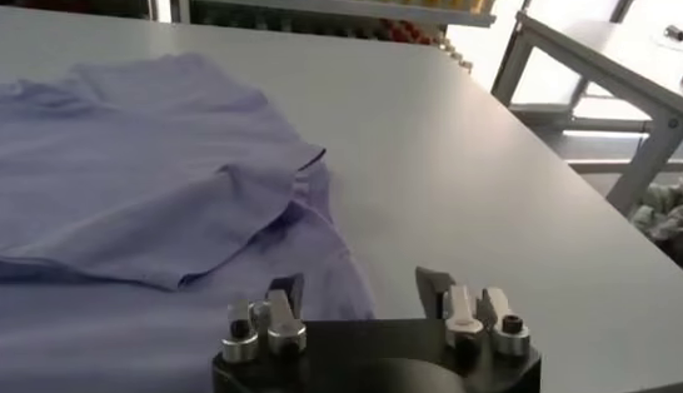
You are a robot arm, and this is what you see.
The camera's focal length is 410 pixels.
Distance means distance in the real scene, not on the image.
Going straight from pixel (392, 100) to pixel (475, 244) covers 23.5 centimeters.
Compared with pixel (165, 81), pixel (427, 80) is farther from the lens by 12.2 centimeters.
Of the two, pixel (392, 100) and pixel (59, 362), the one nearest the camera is pixel (59, 362).
